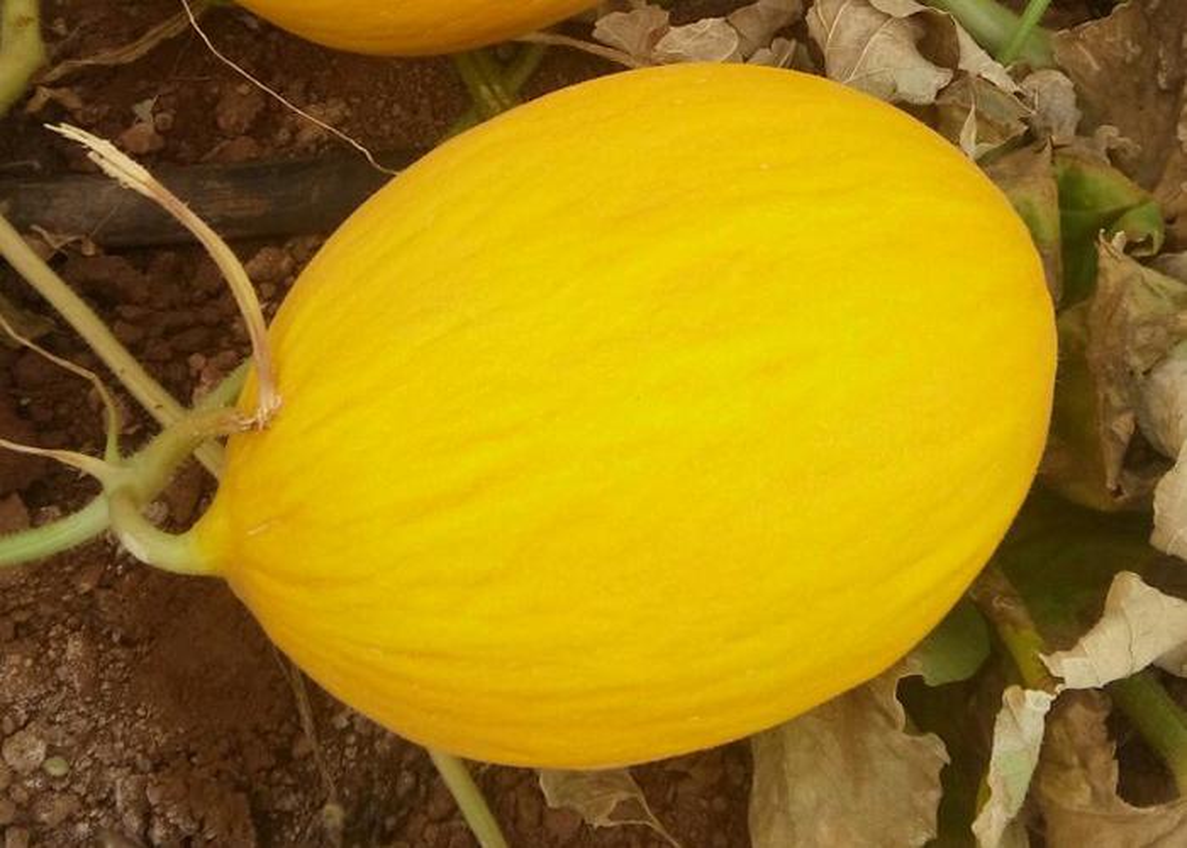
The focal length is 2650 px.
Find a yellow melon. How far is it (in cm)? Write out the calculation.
Location: (641, 418)
Opposite edges: (241, 594), (1028, 248)
Size in pixels = sqrt((1028 - 241)**2 + (594 - 248)**2) = 860 px
Real size ~ 22.0 cm
Distance from the camera = focal length * real size / size in pixels = 2650 * 22.0 / 860 = 67.8 cm
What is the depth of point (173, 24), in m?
0.901
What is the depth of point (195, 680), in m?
0.871
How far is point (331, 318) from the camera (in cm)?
69.1
